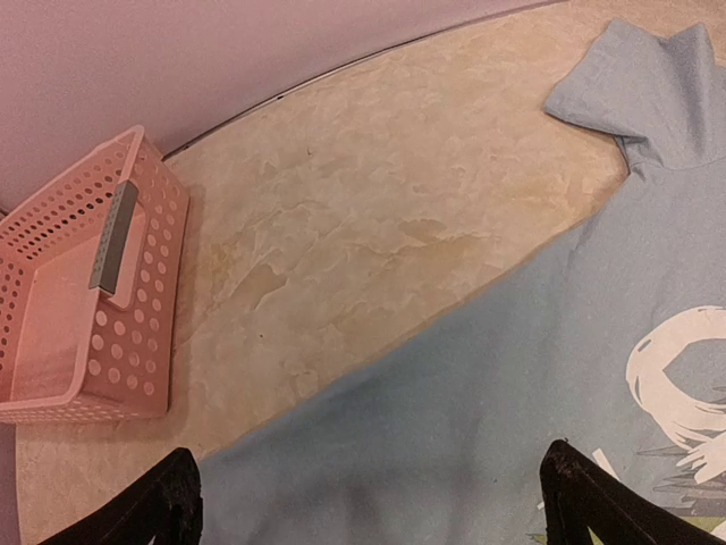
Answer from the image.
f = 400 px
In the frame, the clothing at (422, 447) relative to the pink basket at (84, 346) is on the right.
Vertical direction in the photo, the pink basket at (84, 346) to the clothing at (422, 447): down.
